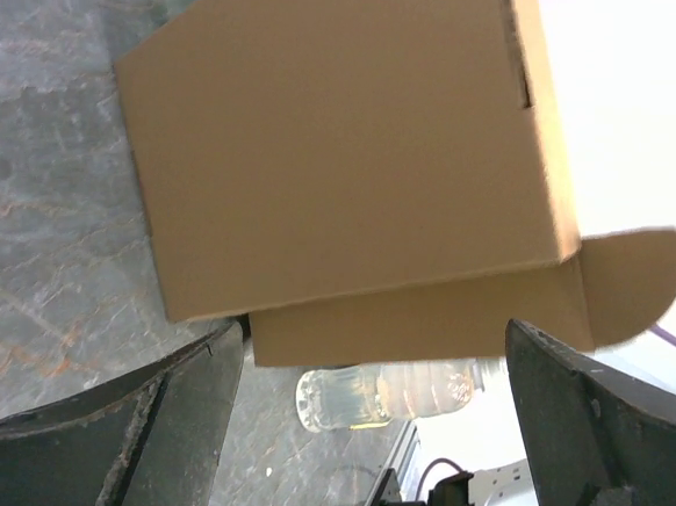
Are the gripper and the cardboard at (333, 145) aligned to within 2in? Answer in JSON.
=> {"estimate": true}
